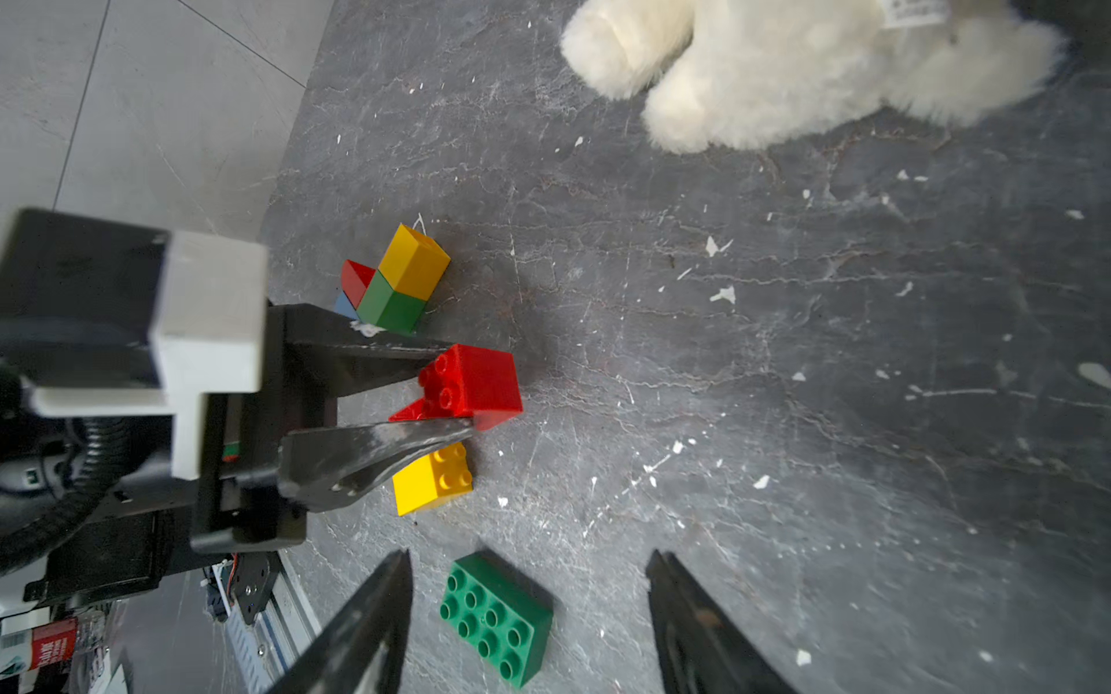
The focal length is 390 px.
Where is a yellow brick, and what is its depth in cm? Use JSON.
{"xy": [414, 261], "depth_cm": 28.2}
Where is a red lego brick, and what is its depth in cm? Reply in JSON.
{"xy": [468, 381], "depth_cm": 18.8}
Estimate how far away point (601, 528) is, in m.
0.205
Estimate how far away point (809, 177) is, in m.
0.173
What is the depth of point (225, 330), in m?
0.096
